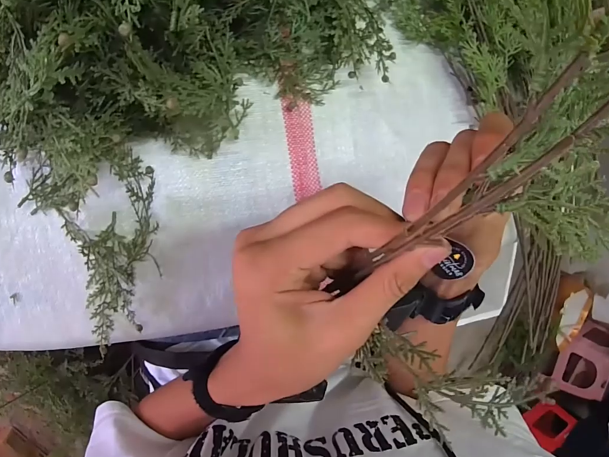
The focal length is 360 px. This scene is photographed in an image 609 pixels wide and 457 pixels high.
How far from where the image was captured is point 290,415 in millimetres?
332

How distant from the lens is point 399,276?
163mm

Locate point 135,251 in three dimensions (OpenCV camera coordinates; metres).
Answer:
(-0.148, 0.024, 0.295)

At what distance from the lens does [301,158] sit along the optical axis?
34.8 centimetres

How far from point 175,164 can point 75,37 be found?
18.2 cm

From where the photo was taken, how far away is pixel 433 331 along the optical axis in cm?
31.8

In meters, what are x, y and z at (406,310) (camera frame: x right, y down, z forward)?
(0.084, 0.070, 0.288)

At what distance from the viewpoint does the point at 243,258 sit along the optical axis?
158 millimetres

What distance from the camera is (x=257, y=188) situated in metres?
0.342

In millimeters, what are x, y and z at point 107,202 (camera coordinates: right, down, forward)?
(-183, -20, 301)

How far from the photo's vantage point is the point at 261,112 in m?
0.331

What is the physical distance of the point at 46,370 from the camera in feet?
1.829

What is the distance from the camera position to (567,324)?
152.0 centimetres

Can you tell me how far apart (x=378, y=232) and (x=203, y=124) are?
7.90 inches
